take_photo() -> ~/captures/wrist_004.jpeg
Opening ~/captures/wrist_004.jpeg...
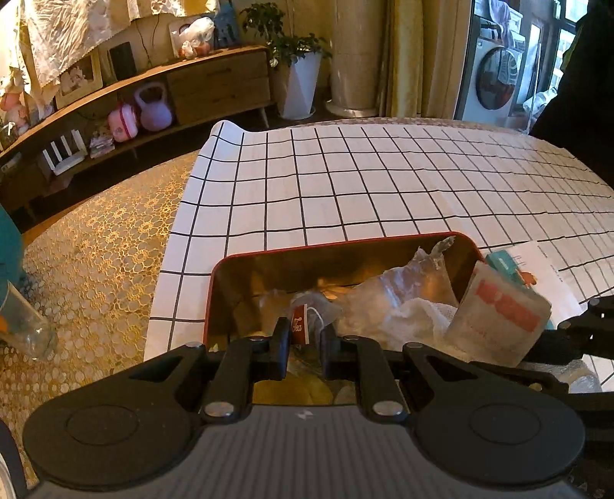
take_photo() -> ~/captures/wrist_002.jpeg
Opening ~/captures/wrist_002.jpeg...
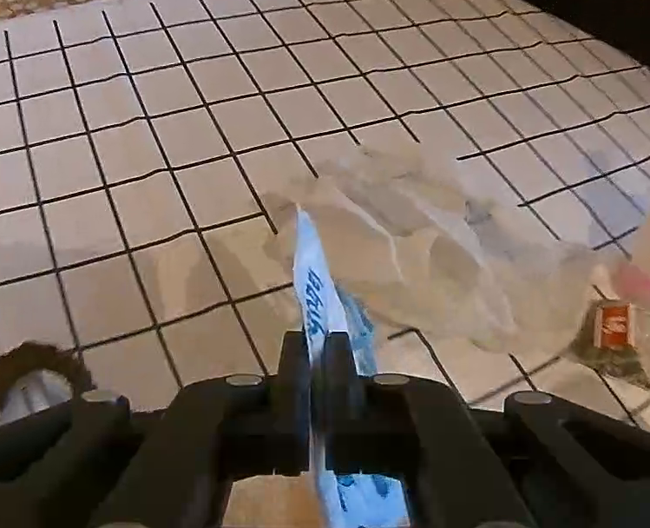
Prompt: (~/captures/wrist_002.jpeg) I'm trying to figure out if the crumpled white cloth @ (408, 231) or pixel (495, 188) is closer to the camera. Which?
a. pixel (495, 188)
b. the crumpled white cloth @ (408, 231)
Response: b.

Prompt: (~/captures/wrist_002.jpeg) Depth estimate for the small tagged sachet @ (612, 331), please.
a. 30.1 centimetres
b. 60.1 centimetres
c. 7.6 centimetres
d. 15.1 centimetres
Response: a.

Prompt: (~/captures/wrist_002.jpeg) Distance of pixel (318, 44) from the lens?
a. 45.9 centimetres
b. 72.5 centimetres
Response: a.

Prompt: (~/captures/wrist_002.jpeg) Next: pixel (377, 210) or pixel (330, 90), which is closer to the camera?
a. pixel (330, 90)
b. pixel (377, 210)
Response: b.

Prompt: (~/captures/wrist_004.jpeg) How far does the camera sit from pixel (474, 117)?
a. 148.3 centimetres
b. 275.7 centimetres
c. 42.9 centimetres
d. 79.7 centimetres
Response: a.

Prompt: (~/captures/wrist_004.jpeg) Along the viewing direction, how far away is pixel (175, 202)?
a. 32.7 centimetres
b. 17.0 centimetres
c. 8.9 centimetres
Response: a.

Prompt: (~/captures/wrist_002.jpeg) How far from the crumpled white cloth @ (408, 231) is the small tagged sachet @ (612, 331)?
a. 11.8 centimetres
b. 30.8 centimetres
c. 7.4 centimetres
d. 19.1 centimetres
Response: a.

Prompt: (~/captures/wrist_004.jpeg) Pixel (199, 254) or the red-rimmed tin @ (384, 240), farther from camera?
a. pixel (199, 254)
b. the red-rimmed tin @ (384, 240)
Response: a.

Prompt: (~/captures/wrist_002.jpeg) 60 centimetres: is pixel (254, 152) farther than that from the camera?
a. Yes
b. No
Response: b.

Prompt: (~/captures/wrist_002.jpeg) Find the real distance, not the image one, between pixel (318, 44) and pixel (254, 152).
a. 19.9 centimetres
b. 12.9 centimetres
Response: b.

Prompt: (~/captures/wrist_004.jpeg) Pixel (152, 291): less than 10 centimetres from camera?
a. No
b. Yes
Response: a.

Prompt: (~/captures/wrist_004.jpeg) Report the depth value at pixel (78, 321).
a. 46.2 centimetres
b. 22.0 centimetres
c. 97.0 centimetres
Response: b.

